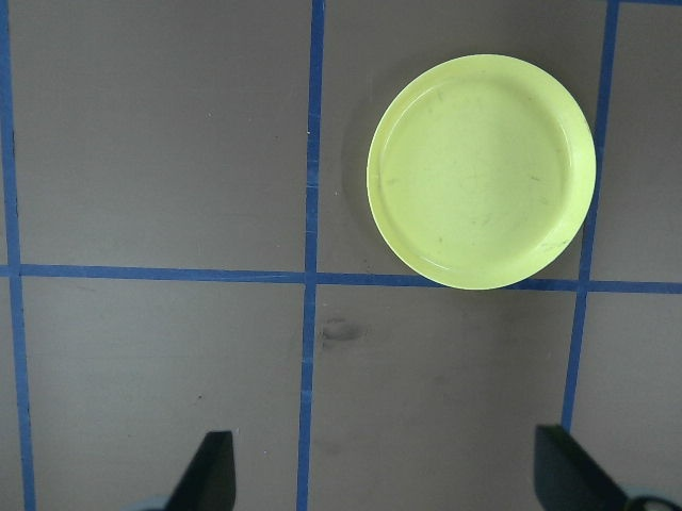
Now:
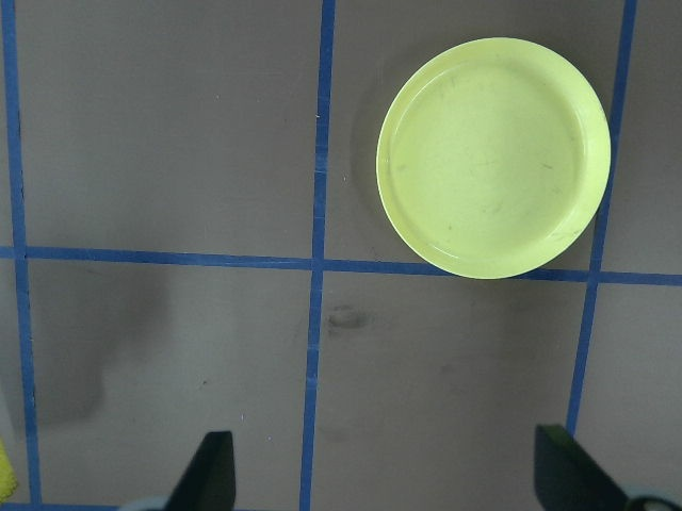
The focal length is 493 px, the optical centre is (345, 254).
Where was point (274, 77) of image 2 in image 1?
[265, 94]
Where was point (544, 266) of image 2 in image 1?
[534, 276]
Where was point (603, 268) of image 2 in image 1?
[592, 277]
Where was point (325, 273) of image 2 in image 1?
[318, 286]
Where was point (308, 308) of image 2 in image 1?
[302, 321]
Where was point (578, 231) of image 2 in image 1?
[566, 241]
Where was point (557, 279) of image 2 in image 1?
[547, 288]
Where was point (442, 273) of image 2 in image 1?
[434, 284]
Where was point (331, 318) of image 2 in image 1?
[325, 331]
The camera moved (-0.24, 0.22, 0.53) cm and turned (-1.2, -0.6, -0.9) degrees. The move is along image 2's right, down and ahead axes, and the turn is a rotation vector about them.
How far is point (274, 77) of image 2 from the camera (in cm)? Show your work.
Same point in image 1: (265, 94)
Lens distortion: small
With the camera's turn undone = (265, 94) rotated by (1.2, 0.6, 0.9) degrees = (272, 82)
Disparity in y = 82 - 77 = 5 px, too small to triangulate
Depth by eye ~ 38.4 cm
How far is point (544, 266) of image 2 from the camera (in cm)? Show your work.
Same point in image 1: (534, 276)
Lens distortion: small
With the camera's turn undone = (534, 276) rotated by (1.2, 0.6, 0.9) degrees = (540, 269)
Disparity in x = 540 - 544 = -4 px, too small to triangulate
Depth by eye ~ 42.0 cm
